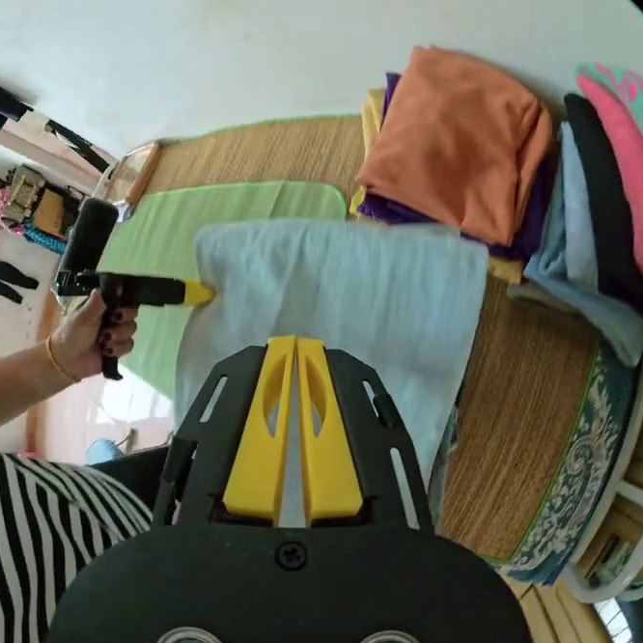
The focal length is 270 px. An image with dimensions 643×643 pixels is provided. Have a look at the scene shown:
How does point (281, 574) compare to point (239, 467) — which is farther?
point (239, 467)

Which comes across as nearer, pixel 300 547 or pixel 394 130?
pixel 300 547

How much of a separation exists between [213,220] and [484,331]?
492 mm

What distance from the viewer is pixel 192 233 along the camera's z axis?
0.506 metres

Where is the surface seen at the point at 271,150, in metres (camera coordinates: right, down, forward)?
(-0.092, -0.344, 0.483)

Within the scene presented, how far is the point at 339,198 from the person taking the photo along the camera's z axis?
39.7 centimetres

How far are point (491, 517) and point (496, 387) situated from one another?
156 millimetres

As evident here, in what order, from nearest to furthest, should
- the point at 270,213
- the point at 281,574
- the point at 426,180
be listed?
the point at 281,574, the point at 426,180, the point at 270,213

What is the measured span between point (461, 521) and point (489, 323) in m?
0.237

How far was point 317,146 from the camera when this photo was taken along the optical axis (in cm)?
44.3

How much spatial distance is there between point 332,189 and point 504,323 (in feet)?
1.018

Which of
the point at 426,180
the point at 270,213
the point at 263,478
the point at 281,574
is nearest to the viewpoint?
the point at 281,574

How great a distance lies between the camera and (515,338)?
27.9 centimetres

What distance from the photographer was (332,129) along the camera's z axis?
1.444 feet

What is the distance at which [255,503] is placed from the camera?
55 mm

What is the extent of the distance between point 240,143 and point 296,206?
0.276 m

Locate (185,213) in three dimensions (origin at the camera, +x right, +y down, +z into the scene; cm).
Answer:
(-29.3, -24.4, 53.2)

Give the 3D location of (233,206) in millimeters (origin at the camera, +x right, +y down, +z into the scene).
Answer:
(-164, -222, 478)

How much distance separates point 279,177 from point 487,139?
35.1 centimetres

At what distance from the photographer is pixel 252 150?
0.505 metres

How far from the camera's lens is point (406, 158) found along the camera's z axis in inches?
9.02

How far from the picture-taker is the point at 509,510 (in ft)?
0.753
